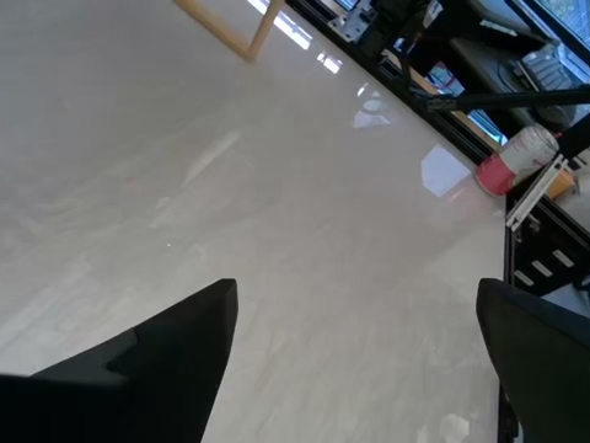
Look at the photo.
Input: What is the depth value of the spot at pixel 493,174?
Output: Approximately 25.6 inches
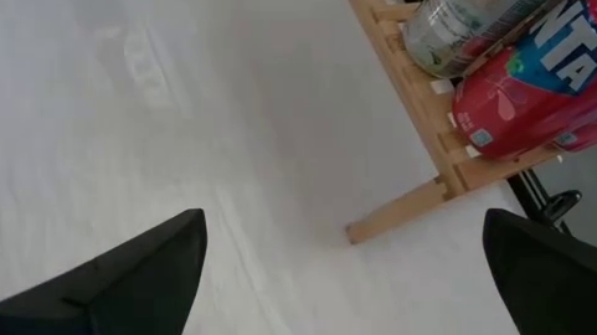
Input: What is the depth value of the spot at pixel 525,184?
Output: Approximately 20.5 inches
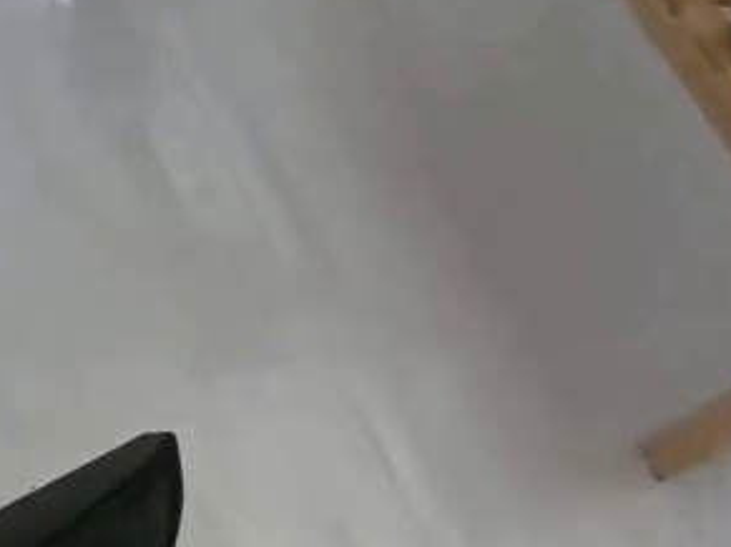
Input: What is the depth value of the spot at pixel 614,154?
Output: Approximately 18.8 inches
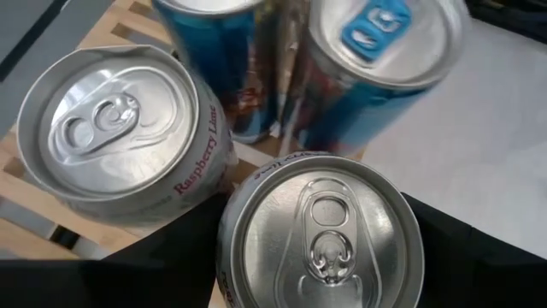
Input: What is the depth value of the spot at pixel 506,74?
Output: Approximately 17.3 inches
